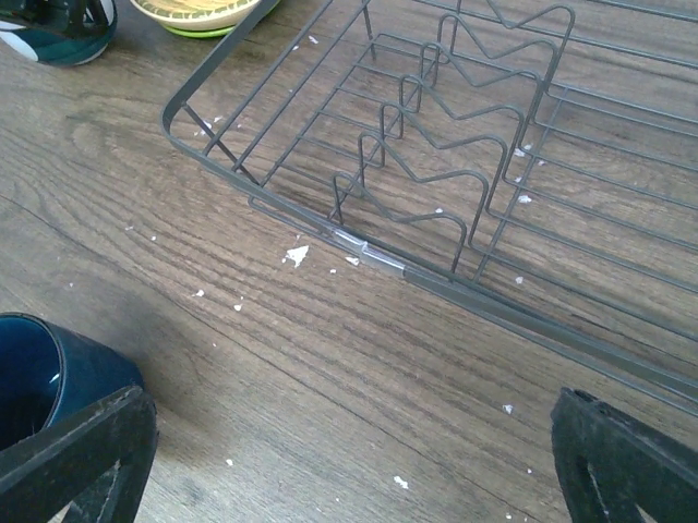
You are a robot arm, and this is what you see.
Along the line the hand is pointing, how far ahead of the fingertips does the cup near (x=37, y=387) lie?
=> Close to 144 mm.
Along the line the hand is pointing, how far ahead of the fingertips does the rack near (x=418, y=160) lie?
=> Close to 274 mm.
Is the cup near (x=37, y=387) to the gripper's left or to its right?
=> Left, that's it.
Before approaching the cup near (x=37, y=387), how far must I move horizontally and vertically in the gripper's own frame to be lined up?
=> The gripper should go 210 mm left and 124 mm down.
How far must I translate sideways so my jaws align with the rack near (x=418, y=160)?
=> From here, 52 mm right.
